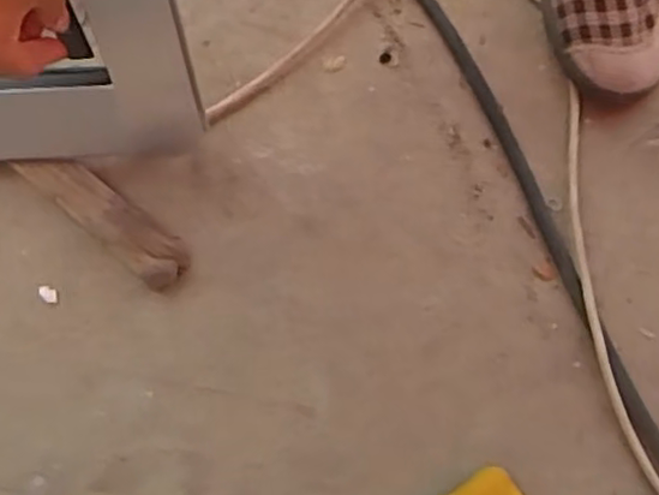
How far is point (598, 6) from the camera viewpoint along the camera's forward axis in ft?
1.851

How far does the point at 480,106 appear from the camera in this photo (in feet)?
1.973

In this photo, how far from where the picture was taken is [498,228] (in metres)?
0.581

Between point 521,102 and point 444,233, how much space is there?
118 millimetres

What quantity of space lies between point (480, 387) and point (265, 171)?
0.226m

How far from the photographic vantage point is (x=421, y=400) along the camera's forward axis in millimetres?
535

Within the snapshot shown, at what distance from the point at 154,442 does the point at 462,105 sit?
34.4 centimetres

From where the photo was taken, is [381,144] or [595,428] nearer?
[595,428]

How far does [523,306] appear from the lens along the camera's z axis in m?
0.563

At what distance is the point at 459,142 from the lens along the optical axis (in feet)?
1.951

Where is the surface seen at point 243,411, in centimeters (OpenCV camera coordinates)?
(-6.2, 11.7, 54.2)

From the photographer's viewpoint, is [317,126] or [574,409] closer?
[574,409]

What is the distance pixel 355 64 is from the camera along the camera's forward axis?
618mm

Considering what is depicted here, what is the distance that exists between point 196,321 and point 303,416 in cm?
10.5

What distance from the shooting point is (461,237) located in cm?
57.9

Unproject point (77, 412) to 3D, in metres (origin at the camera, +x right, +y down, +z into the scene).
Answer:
(-0.181, 0.118, 0.539)

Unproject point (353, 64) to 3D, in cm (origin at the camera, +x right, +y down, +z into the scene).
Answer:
(1.9, -14.5, 61.7)

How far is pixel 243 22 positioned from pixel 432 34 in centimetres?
15.3

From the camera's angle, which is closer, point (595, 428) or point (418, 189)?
point (595, 428)

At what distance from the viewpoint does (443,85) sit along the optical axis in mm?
610

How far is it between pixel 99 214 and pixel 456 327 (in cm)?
27.7
